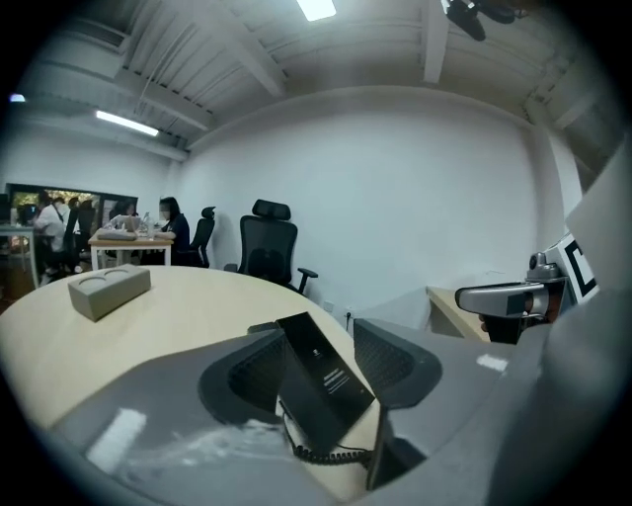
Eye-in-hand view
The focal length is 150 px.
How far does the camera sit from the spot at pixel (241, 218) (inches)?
approx. 45.7 in
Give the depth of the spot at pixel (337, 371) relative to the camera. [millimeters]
approx. 186 mm
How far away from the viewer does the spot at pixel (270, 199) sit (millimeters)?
approx. 1505 mm
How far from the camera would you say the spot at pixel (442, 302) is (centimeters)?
approx. 70.8 cm
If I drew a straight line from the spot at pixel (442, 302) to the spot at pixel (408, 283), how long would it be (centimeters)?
approx. 35.4 cm
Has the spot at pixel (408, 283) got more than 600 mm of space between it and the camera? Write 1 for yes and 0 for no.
1
